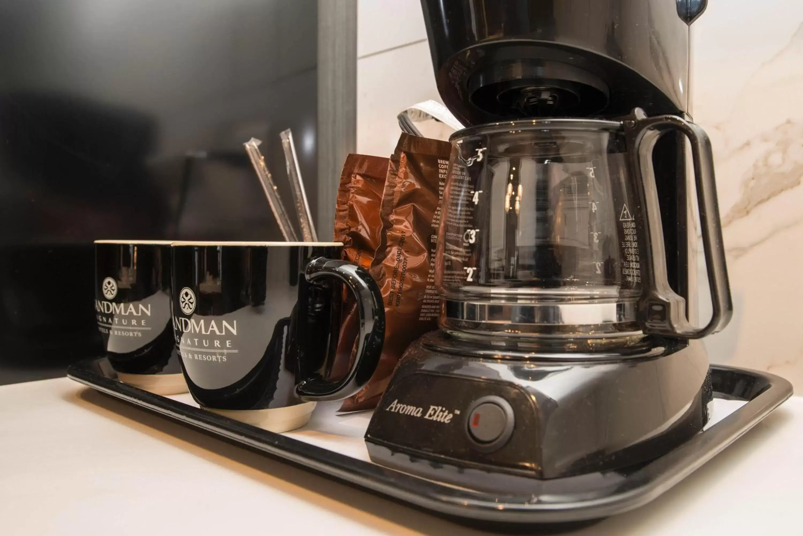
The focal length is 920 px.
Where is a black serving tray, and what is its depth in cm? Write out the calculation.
Position in the image: (483, 504)
Edge pixels: (67, 374), (787, 397)
Apparent span = sqrt((787 - 67)^2 + (397 - 374)^2) = 720 px
Real span ≈ 31.0 cm
Distance from the camera = focal length * real span / apparent span = 920 * 31.0 / 720 = 39.6 cm
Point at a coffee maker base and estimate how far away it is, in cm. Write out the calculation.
Position in the image: (536, 411)
Edge pixels: (368, 428), (710, 399)
Apparent span = sqrt((710 - 368)^2 + (428 - 399)^2) = 343 px
Real span ≈ 15.3 cm
Distance from the camera = focal length * real span / apparent span = 920 * 15.3 / 343 = 41.0 cm
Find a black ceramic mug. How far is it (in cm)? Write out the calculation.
Position in the image: (270, 327)
Edge pixels: (173, 303), (379, 353)
Apparent span = sqrt((379 - 173)^2 + (353 - 303)^2) = 212 px
Real span ≈ 11.4 cm
Distance from the camera = focal length * real span / apparent span = 920 * 11.4 / 212 = 49.5 cm
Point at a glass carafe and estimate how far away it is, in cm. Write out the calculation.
Position in the image: (568, 232)
Edge pixels: (441, 225), (720, 239)
Apparent span = sqrt((720 - 441)^2 + (239 - 225)^2) = 279 px
Real span ≈ 14.1 cm
Distance from the camera = focal length * real span / apparent span = 920 * 14.1 / 279 = 46.5 cm
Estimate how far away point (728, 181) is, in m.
0.611
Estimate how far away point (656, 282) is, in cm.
44.1
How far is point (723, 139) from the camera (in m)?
0.612
